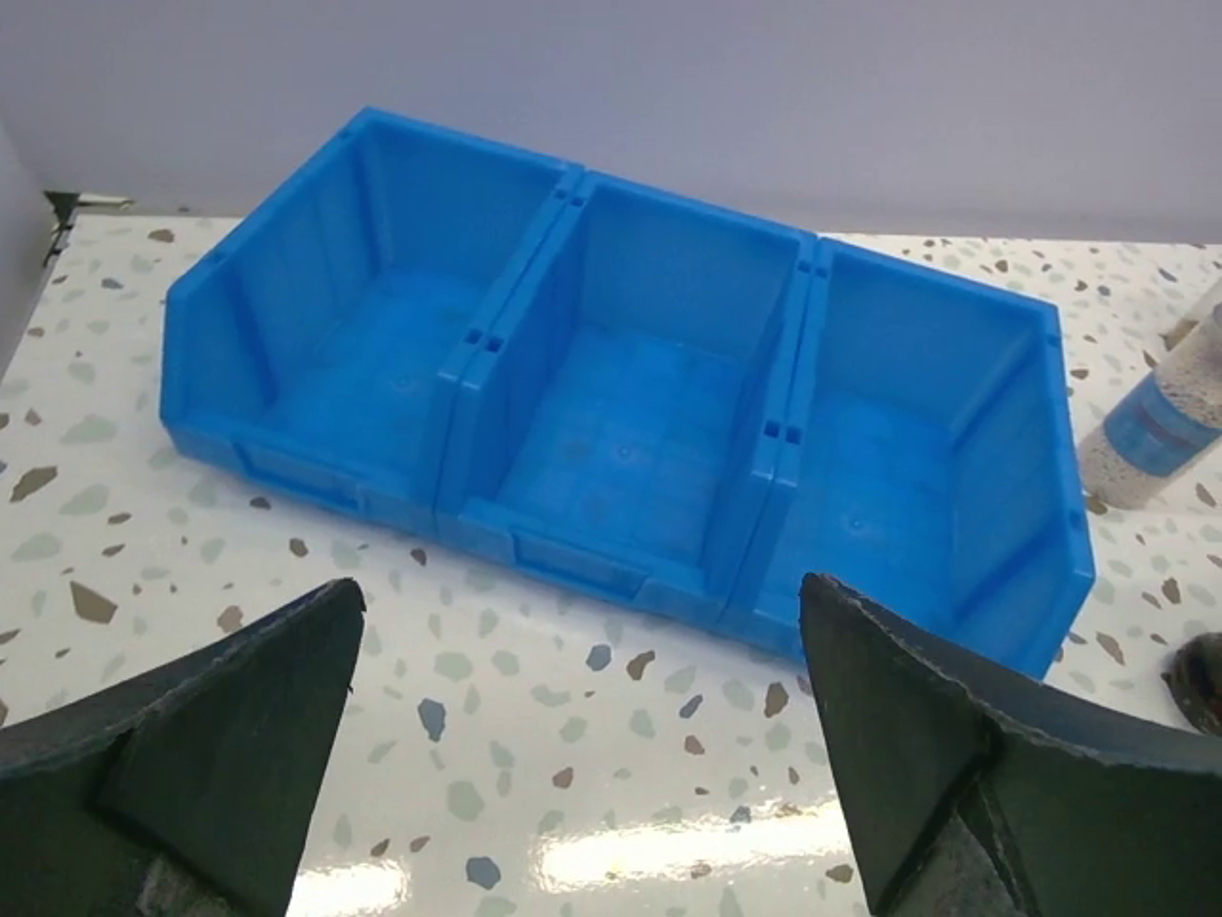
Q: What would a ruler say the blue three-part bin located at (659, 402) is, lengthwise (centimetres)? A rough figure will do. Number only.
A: 45
